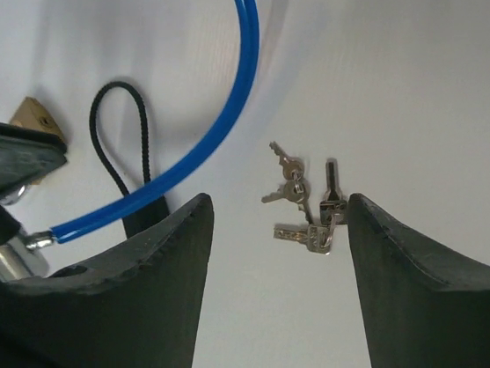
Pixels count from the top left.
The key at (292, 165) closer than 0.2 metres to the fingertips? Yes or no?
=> Yes.
